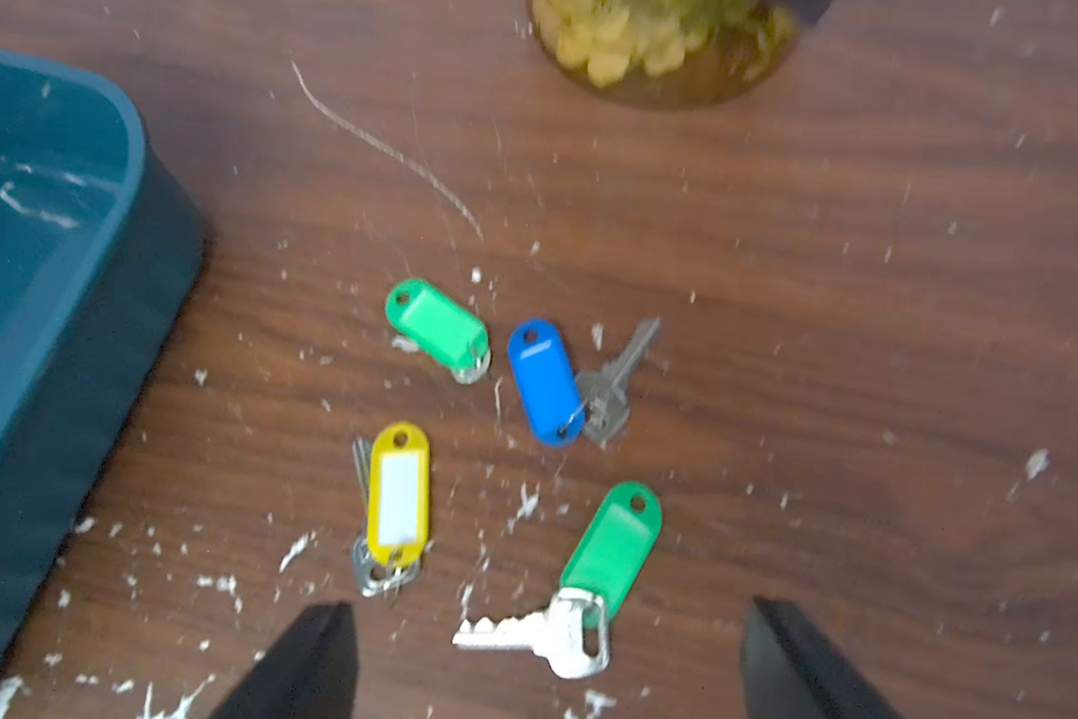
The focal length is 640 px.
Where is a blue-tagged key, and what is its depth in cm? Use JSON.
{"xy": [536, 347], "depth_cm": 26.2}
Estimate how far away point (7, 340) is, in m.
0.28
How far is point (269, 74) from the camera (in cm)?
34.1
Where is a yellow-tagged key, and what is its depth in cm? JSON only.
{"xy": [402, 450], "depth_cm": 25.1}
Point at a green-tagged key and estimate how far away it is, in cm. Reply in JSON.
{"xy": [447, 331], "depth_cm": 26.6}
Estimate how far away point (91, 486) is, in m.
0.25
